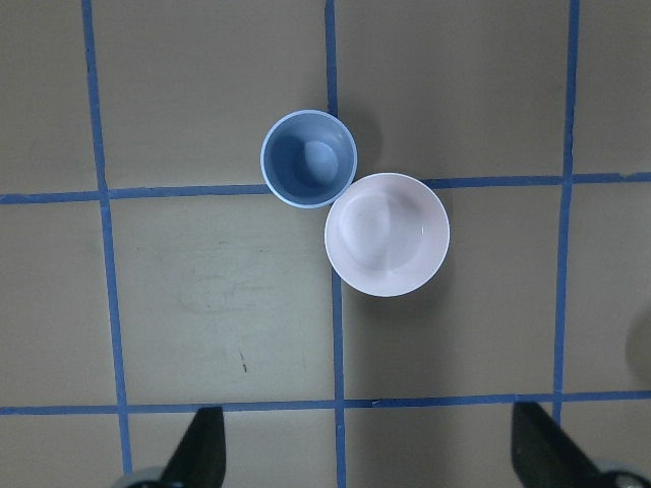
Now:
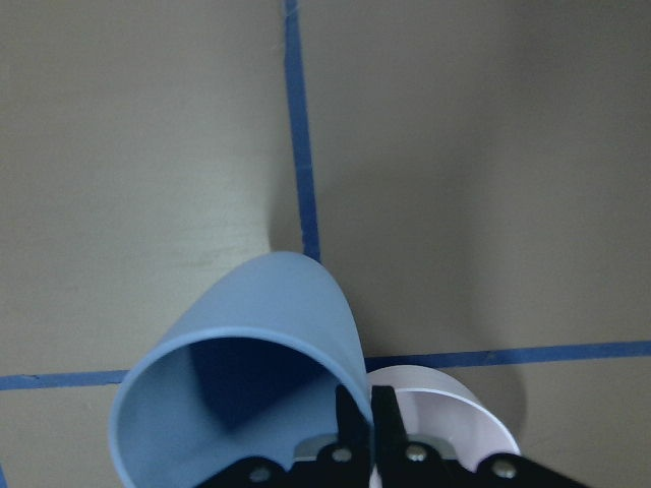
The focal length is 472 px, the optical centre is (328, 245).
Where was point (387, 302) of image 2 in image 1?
[374, 146]
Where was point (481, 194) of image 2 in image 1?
[428, 84]
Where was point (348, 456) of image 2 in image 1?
on the gripper
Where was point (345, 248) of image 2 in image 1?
[352, 112]
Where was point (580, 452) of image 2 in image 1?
[484, 249]
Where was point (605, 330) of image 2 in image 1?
[495, 169]
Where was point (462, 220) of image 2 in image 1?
[417, 98]
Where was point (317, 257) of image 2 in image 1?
[336, 117]
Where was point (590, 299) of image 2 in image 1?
[486, 149]
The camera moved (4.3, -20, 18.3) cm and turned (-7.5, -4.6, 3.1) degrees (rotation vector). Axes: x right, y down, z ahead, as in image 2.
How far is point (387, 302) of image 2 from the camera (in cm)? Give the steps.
Match in image 1: (374, 146)
Lens distortion: small
Corrected for the turn = (374, 146) rotated by (7.5, 4.6, -3.1) degrees = (408, 74)
Shift in y = 74 - 302 = -228 px
Pixels from centre = 74 - 245 = -171 px
Depth = (focal length · move down - pixels from centre · move ahead) / shift = (472 · (-20) - (-171) · 18.3) / (-228) = (-9440 - (-3129.3)) / (-228) = -6310.7 / (-228) = 27.7 cm
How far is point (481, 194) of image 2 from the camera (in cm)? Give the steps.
Match in image 1: (428, 84)
Lens distortion: small
Corrected for the turn = (428, 84) rotated by (7.5, 4.6, -3.1) degrees = (464, 0)
Shift in y = 0 - 194 = -194 px
Pixels from centre = 0 - 245 = -245 px
Depth = (focal length · move down - pixels from centre · move ahead) / shift = (472 · (-20) - (-245) · 18.3) / (-194) = (-9440 - (-4483.5)) / (-194) = -4956.5 / (-194) = 25.5 cm
